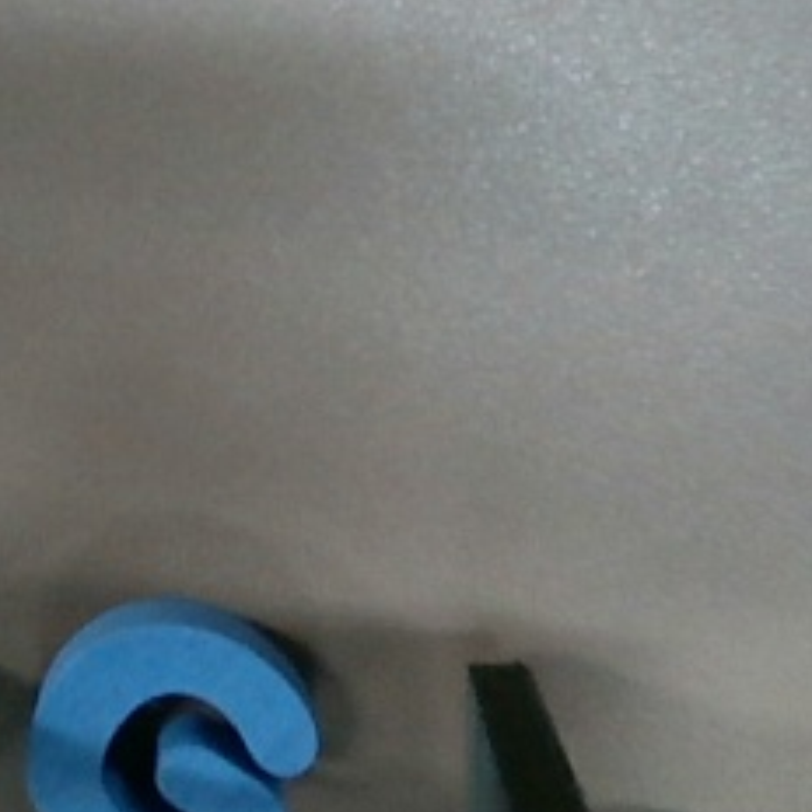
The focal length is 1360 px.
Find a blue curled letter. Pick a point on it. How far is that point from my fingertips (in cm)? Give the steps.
Where the fingertips would meet: pixel (191, 719), depth ≈ 16.4 cm
Blue curled letter: pixel (176, 726), depth ≈ 15.4 cm
Forward = object depth − fingertip depth = 15.4 − 16.4 = -1.0 cm
Right of the fingertips ≈ -0.1 cm
Down from the fingertips ≈ -0.3 cm
Distance = √(forward² + right² + down²) = √((-1.0)² + (-0.1)² + (-0.3)²) = 1.0 cm
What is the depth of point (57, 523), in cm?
15.5
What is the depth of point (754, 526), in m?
0.158
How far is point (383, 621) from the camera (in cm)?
15.7
